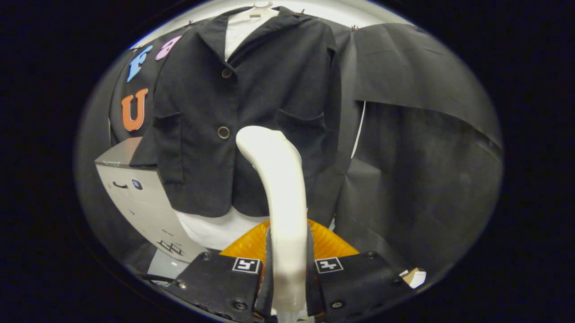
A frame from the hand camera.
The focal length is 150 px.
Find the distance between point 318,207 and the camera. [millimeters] That's 939 millimeters.
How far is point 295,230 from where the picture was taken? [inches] Depth: 4 inches.
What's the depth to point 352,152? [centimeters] Roughly 86 centimeters from the viewpoint.
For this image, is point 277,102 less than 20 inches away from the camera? Yes.
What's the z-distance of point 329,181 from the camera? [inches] About 34 inches from the camera.
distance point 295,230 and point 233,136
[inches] Roughly 8 inches.
